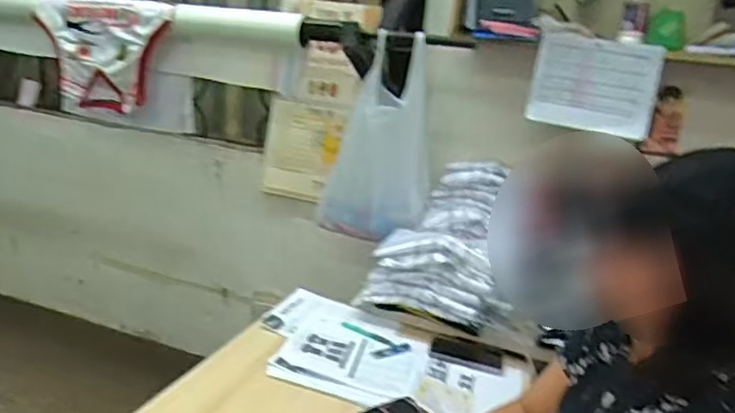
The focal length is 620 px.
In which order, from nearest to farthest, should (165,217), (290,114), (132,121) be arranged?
(132,121) → (290,114) → (165,217)

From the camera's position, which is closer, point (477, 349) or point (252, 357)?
point (252, 357)

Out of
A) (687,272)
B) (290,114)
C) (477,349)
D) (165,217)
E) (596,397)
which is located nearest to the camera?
(687,272)

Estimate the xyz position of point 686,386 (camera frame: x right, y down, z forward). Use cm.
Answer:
(36.7, 20.7, 71.5)

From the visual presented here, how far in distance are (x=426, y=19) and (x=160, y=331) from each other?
1620 millimetres

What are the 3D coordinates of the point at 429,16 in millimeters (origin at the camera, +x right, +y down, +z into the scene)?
(183, -564, 1851)

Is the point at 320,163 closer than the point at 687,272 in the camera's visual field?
No

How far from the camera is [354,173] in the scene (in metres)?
1.600

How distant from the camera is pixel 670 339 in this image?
73.7cm

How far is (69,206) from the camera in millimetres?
2577

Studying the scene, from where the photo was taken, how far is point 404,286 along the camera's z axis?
4.657 feet

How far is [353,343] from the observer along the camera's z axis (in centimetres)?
133.7

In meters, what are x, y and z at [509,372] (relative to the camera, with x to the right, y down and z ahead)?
(0.304, 0.354, 1.330)

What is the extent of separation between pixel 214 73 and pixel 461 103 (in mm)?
746

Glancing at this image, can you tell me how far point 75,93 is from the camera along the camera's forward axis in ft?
6.273

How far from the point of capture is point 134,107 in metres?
1.850

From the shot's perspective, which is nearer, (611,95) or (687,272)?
(687,272)

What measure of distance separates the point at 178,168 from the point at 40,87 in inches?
28.39

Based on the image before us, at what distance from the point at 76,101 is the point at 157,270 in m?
0.785

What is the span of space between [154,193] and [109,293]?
54.0cm

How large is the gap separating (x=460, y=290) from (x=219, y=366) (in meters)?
0.536

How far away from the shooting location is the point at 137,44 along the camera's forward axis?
70.44 inches

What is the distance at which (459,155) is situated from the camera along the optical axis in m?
1.959
